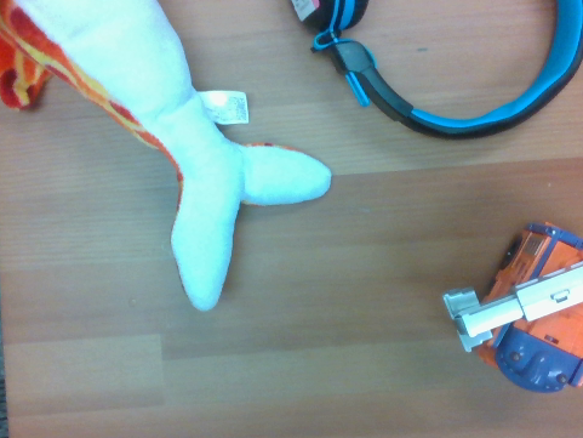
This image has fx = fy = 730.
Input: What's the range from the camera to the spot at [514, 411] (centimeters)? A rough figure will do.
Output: about 43 centimetres
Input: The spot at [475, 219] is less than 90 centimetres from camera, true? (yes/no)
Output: yes
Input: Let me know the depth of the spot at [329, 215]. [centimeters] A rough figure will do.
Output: about 43 centimetres
